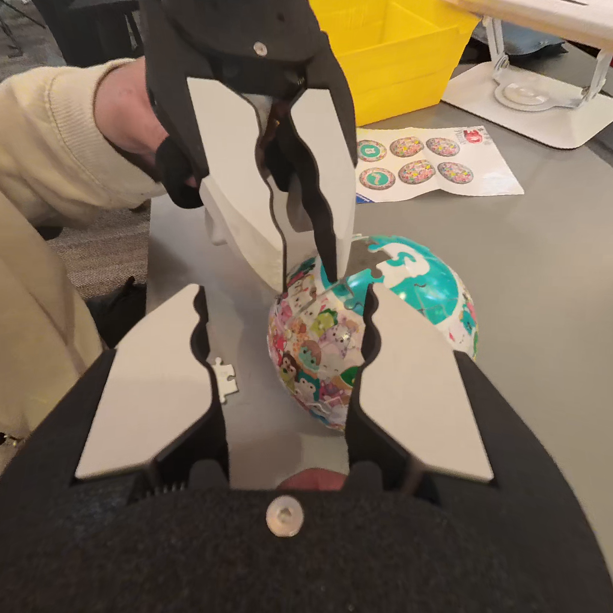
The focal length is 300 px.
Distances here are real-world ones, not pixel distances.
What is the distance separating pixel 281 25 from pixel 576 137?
483 millimetres

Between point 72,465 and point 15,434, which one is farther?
point 15,434

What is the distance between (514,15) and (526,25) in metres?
0.02

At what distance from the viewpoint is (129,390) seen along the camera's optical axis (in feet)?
0.24

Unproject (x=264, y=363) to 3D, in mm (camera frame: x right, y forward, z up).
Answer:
(-39, 269, -51)

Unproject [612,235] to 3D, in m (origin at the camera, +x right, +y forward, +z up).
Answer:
(0.324, 0.344, 0.075)

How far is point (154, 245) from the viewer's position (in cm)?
34.3

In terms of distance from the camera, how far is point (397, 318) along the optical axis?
10.4cm

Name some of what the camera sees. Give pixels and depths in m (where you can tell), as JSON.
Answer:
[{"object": "printed picture sheet", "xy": [431, 164], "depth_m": 0.397}, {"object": "white stand", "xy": [536, 102], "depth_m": 0.467}, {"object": "yellow bin", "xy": [388, 44]}, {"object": "ball", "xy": [326, 344], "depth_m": 0.152}]

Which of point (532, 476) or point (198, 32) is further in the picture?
point (198, 32)

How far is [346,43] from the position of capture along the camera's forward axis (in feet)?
1.74

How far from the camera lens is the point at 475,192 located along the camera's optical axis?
15.07 inches

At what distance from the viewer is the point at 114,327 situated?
364mm

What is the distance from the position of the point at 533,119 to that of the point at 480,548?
58.8 cm

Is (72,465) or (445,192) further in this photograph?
(445,192)

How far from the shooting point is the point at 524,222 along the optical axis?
1.166 ft

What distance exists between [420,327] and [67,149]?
0.846 feet

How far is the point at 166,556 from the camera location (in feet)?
0.14
